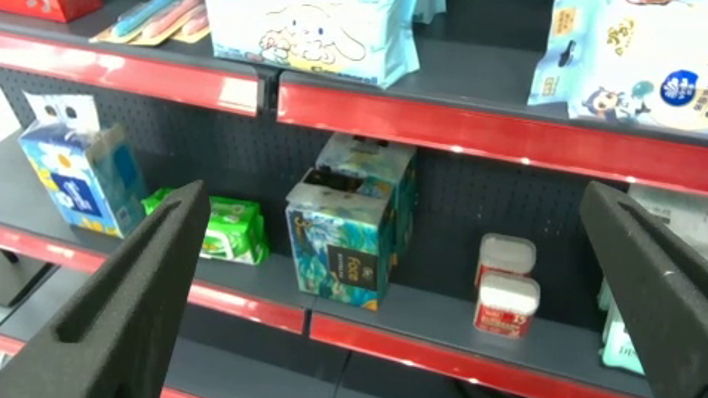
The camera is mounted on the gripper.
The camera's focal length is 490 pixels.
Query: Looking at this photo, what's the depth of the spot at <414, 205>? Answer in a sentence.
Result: Its depth is about 82.6 centimetres.
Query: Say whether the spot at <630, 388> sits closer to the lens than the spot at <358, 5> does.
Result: no
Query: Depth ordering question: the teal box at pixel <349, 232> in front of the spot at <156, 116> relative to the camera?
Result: yes
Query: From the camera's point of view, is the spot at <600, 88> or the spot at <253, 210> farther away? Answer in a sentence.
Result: That would be the spot at <253, 210>.
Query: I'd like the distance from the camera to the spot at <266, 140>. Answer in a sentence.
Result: I'd estimate 90.3 centimetres.
